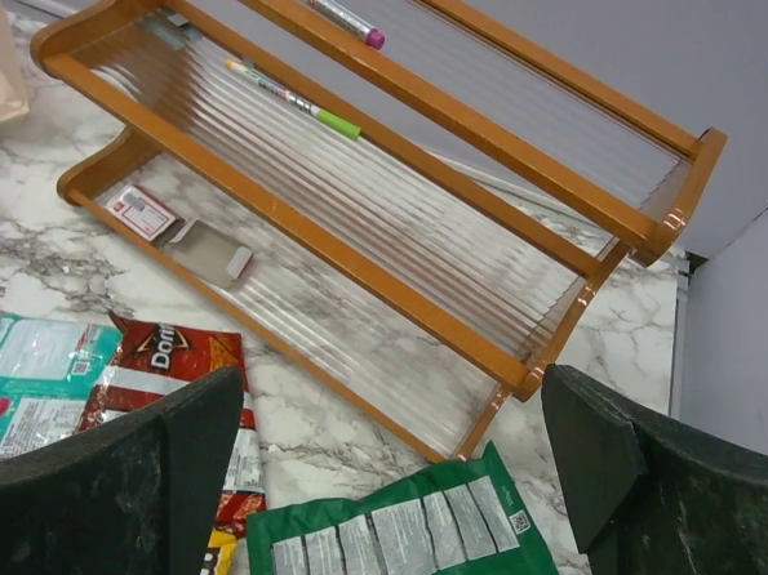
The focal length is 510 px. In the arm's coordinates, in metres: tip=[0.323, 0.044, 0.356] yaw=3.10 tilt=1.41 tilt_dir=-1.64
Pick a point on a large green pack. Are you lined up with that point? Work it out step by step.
Large green pack: at (445, 544)
Spot straight below the gripper: (335, 525)
Offset right in the image ≈ 0.095 m
Offset up in the image ≈ -0.014 m
Image right, in the arm's axes = (cos(yaw), sin(yaw)) = (cos(3.10), sin(3.10)) = (-0.999, 0.042)
Image up, in the arm's axes = (-sin(yaw), cos(yaw)) = (-0.042, -0.999)
Move = offset right × image right + offset up × image up = 0.095 × (-0.999, 0.042) + (-0.014) × (-0.042, -0.999) = (-0.094, 0.018) m
Target = tip + move = (0.323, 0.044) + (-0.094, 0.018) = (0.229, 0.062) m
Length of the move = √((-0.094)² + 0.018²) = 0.096 m
Lined up (within 0.02 m)? 0.096 ≥ 0.02, so no
